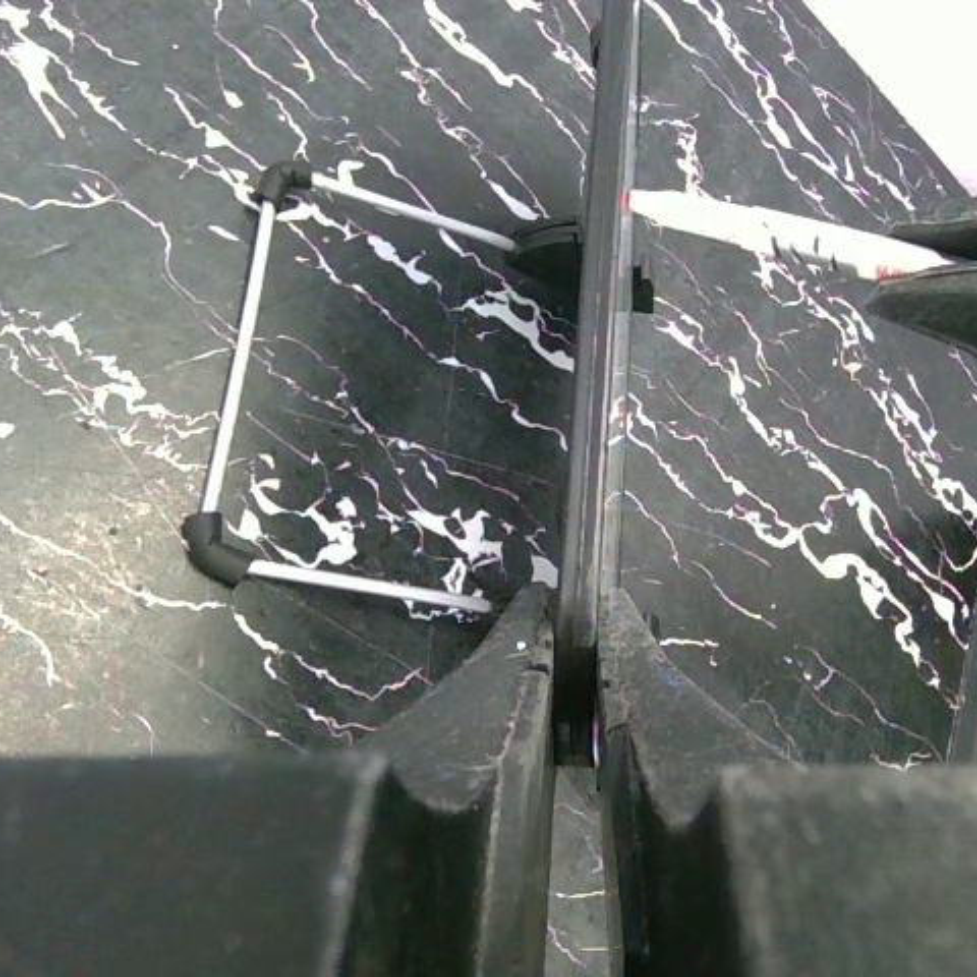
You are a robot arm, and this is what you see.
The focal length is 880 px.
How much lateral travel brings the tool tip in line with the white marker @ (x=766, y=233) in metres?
0.045 metres right
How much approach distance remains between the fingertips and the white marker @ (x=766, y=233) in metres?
0.102 metres
